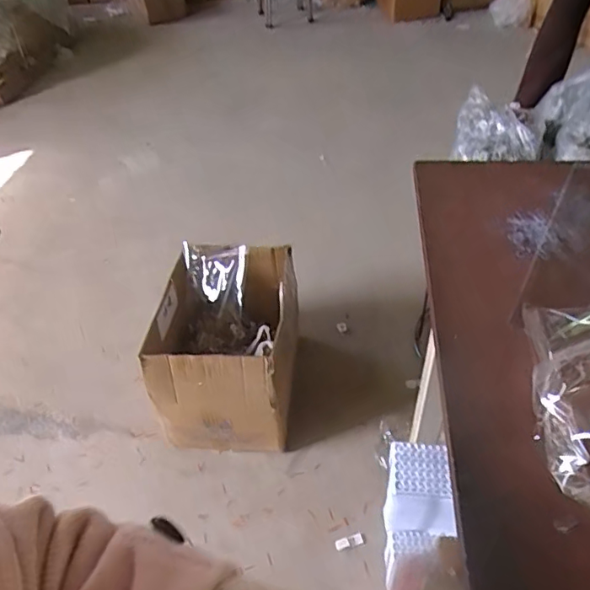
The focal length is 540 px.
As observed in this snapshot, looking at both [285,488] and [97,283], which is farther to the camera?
[97,283]

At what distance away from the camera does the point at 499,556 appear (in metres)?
0.377

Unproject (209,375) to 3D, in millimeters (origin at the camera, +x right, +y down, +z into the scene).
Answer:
(-173, 162, 1090)

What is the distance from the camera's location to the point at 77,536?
1.094 ft

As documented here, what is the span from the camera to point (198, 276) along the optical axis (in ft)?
4.205

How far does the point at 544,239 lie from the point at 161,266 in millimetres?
1286

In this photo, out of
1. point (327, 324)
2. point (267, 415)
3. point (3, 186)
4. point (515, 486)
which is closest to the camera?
point (515, 486)

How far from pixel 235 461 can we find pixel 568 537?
0.918m

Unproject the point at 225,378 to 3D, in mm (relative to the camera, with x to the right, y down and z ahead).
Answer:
(-140, 167, 1086)

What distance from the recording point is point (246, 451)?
4.023 feet

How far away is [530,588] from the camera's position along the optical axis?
36.6 centimetres

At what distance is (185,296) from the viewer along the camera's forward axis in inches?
51.06

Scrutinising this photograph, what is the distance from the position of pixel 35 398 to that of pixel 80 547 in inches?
46.75

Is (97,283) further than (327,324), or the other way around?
(97,283)

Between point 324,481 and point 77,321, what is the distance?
35.16 inches

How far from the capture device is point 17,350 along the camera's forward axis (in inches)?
57.10

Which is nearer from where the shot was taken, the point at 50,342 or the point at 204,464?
the point at 204,464

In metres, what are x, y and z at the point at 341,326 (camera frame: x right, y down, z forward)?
(0.130, 0.088, 1.503)

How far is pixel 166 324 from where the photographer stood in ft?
4.006

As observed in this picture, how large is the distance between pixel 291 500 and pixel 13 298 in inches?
41.78

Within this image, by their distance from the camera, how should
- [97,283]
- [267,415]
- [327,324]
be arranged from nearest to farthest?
[267,415] < [327,324] < [97,283]

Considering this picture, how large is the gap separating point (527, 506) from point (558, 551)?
1.32 inches

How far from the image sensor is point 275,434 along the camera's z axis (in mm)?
1181
